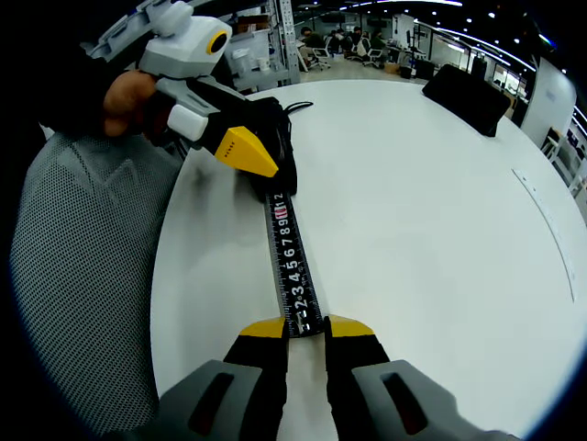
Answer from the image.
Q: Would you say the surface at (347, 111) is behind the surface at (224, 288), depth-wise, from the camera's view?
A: yep
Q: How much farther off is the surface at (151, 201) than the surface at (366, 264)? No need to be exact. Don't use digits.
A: fifty-eight millimetres
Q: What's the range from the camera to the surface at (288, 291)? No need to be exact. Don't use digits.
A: one hundred twenty-three millimetres
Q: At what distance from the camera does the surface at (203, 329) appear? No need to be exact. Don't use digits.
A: one hundred twenty-six millimetres
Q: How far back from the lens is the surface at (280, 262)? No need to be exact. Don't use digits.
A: one hundred thirty-five millimetres
